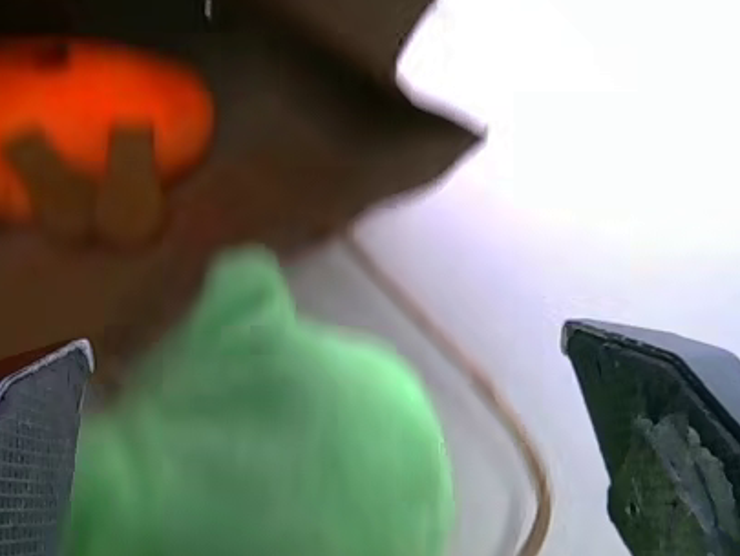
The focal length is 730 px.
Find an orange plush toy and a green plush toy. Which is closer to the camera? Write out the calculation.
Orange plush toy: pixel (63, 136), depth ≈ 20.7 cm
Green plush toy: pixel (256, 534), depth ≈ 12.2 cm
Compare the depths: 12.2 < 20.7
Answer: green plush toy
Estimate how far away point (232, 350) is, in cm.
13.7
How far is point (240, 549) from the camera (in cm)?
12.1
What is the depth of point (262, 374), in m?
0.14
